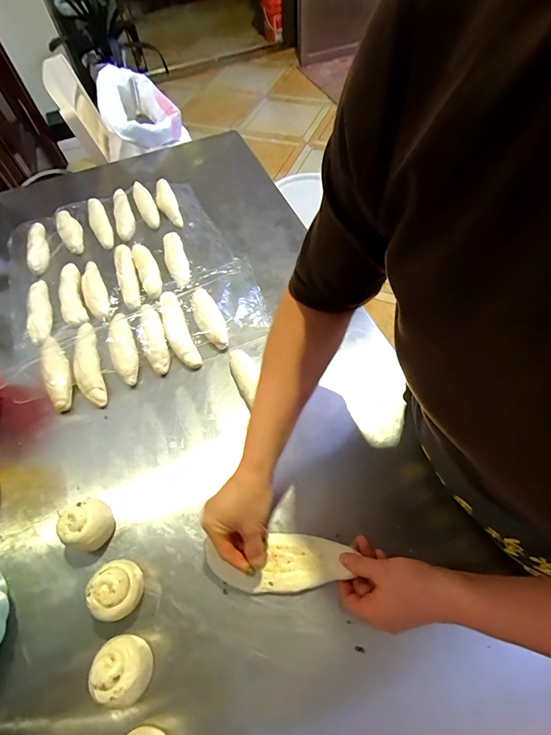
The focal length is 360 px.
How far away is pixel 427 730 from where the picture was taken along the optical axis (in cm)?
63.3

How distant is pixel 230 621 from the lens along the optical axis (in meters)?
0.417

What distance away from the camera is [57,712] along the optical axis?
18.65 inches

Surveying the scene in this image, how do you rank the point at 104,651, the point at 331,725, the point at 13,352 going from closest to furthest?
the point at 104,651 < the point at 13,352 < the point at 331,725

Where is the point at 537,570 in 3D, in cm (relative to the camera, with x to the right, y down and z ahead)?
(27.5, 21.3, 37.6)

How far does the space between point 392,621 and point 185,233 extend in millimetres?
722

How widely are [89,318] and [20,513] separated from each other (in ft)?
1.077

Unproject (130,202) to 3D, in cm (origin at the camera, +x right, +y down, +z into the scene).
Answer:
(-32.0, -36.3, 78.9)

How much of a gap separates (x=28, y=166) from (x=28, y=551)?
8.125 ft

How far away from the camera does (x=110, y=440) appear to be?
1.749 feet

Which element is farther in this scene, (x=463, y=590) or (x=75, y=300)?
(x=75, y=300)

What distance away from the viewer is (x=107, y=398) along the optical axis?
0.564m

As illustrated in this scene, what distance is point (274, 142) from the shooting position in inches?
81.60

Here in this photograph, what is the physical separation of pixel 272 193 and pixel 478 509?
69.6 cm

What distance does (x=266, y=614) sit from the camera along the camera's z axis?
420mm

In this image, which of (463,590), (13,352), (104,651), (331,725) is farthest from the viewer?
(331,725)

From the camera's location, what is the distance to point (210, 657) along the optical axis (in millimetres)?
396

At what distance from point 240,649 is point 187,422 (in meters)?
0.291

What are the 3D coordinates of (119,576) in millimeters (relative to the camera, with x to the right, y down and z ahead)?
(-174, 234, 400)

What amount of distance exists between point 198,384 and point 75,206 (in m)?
0.515

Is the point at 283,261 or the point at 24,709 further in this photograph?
the point at 283,261

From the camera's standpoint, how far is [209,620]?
0.418m
